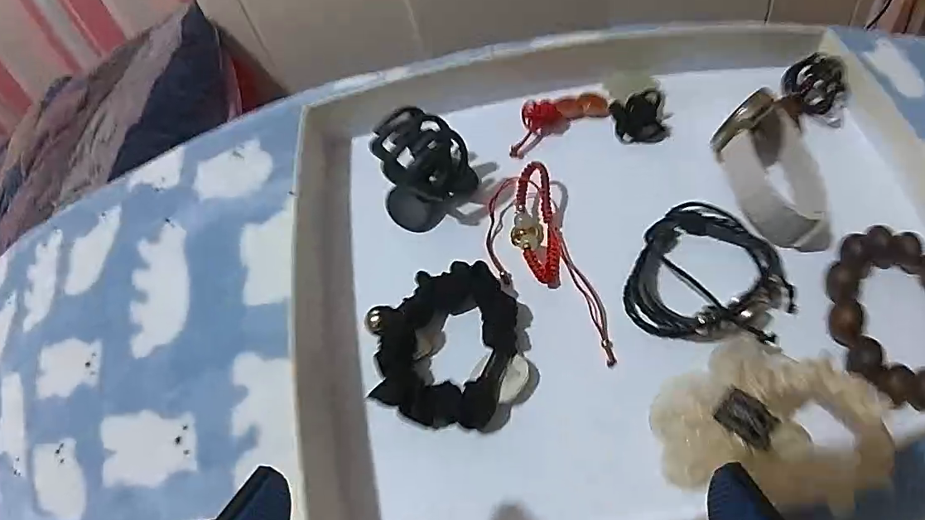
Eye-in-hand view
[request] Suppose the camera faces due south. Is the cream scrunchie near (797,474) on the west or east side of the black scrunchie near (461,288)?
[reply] west
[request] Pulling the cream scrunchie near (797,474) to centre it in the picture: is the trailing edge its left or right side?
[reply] right
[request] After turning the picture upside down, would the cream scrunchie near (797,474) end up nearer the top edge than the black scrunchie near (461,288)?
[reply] yes
